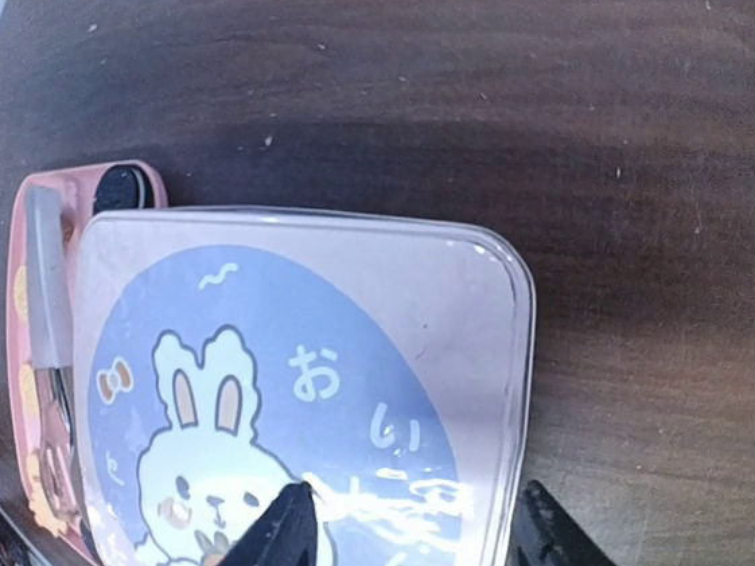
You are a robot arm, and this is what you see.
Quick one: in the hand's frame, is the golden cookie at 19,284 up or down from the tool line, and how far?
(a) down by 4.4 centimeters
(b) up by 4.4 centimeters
a
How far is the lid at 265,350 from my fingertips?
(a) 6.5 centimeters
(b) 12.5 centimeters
a
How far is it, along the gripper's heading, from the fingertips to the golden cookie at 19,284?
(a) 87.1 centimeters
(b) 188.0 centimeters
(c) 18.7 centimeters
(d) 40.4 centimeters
c
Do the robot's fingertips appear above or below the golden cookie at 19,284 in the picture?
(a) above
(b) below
b
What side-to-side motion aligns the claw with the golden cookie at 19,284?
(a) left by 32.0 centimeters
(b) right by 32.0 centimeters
a
